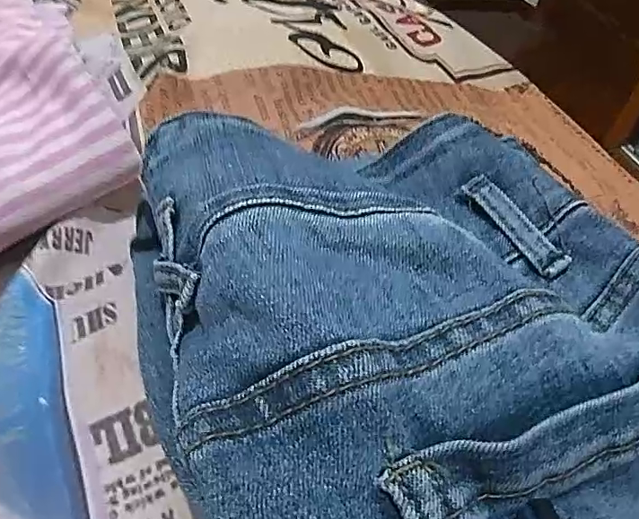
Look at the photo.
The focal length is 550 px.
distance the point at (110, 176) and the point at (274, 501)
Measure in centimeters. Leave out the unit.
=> 23.3
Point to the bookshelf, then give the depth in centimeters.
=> not in frame
